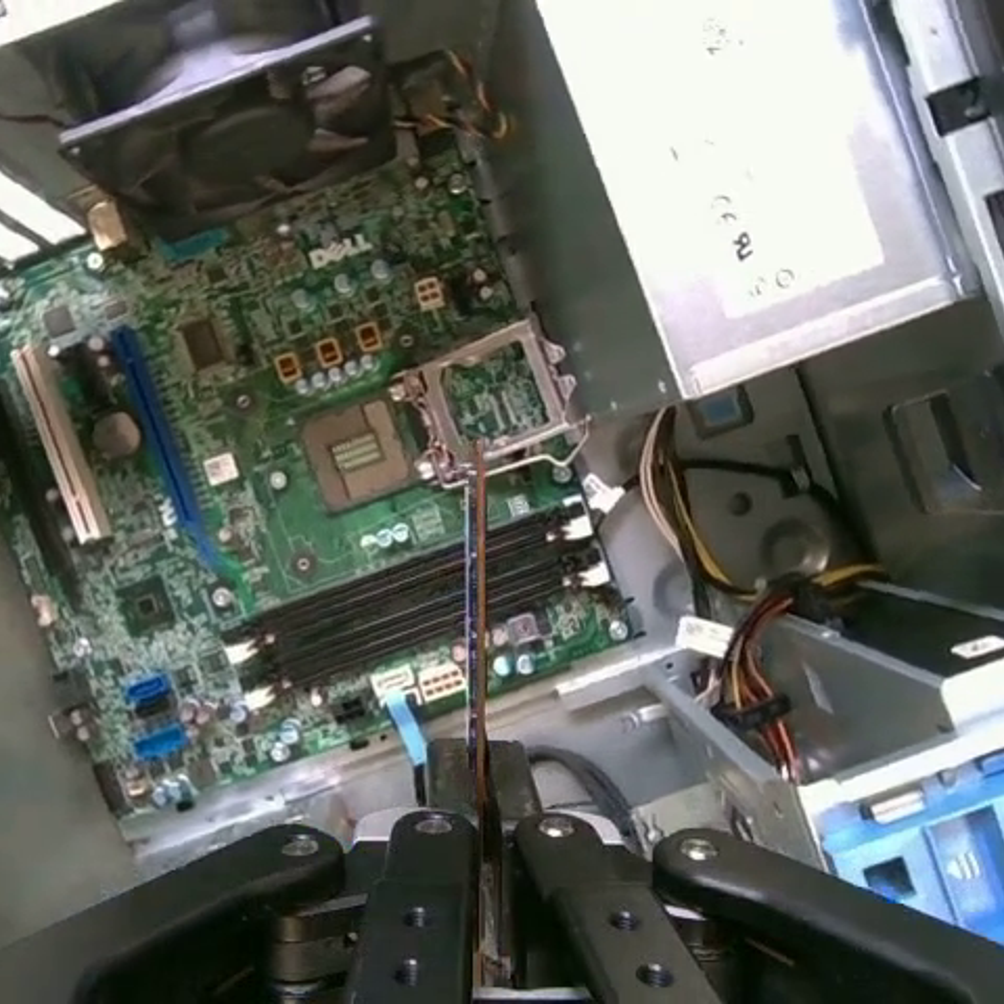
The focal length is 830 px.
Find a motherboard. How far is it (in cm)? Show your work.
Location: (224, 423)
Endpoints: (20, 563), (569, 393)
Span in the image = √((569 - 20)² + (563 - 393)²) = 575 px
Actual span ≈ 24.9 cm
Distance from the camera = focal length × actual span / span in the image = 830 × 24.9 / 575 = 35.9 cm
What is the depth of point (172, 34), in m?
0.214
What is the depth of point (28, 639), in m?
0.355
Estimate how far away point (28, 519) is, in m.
0.358
